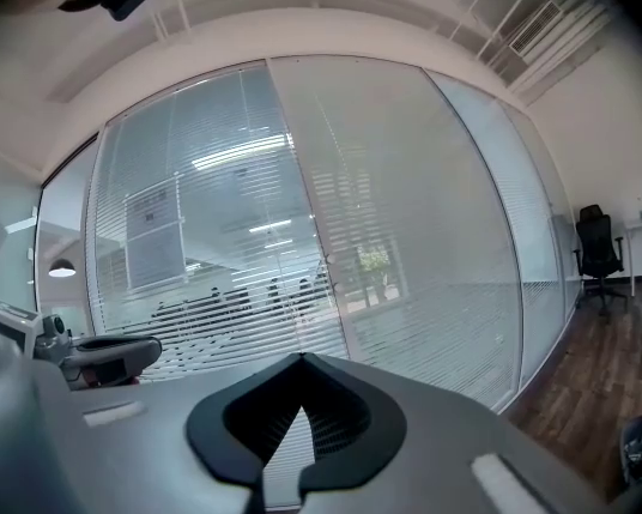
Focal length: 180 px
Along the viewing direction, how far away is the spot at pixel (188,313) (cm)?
~44.0 cm
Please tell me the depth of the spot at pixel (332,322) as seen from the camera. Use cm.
~49.9 cm
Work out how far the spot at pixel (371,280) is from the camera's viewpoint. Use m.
~0.530 m
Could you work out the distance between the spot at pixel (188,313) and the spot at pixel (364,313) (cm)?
~53.0 cm
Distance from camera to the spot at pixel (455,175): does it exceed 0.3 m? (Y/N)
Y
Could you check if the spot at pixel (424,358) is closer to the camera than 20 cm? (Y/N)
N
